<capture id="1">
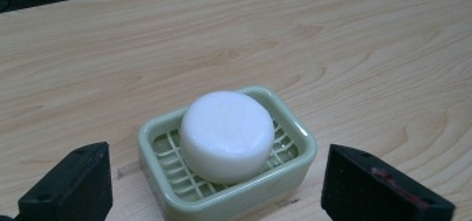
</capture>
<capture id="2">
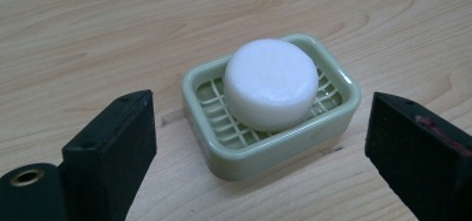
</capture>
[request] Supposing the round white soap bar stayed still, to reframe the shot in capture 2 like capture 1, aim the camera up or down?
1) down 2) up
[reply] 2
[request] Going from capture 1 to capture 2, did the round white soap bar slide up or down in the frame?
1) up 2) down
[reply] 1
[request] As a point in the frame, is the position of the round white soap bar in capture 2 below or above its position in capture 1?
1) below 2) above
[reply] 2
